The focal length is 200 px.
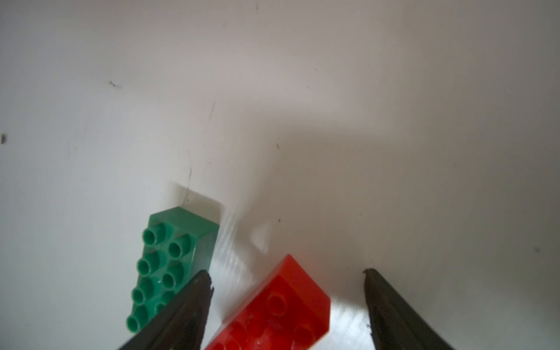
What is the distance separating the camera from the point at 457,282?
0.295ft

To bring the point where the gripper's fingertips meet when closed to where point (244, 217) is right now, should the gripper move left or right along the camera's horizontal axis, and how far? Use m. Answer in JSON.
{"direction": "left", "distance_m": 0.022}

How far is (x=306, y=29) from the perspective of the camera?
99mm

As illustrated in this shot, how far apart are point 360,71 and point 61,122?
20.0cm

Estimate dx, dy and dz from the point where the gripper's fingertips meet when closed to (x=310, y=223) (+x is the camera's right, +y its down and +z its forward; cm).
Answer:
(1.4, -2.5, 0.9)

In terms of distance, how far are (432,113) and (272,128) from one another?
7.5 cm

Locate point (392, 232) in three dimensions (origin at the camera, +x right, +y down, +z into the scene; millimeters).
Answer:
(54, 27, 95)

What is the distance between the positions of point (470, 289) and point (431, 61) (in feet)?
0.321

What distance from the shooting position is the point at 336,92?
9.7 centimetres

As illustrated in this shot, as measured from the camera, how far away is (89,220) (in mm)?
136

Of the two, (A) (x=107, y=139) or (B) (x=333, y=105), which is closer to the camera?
(B) (x=333, y=105)

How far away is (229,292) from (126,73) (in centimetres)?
14.3

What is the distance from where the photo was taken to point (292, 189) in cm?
10.5

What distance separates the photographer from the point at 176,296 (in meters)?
0.076

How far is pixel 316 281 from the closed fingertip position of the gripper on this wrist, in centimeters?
2.0

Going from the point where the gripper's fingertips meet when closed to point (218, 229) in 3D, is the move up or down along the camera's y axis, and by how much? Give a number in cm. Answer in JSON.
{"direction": "up", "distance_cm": 2.0}

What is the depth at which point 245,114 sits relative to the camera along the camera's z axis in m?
0.108

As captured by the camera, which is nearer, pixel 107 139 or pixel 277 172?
pixel 277 172

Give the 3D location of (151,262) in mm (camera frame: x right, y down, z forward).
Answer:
(-67, 43, 102)

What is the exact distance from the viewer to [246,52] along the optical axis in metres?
0.106

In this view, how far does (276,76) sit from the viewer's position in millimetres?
103

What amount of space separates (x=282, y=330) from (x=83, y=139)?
6.63 inches

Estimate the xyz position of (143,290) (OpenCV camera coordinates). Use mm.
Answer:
(-72, 57, 102)

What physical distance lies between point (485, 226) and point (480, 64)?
0.066 meters
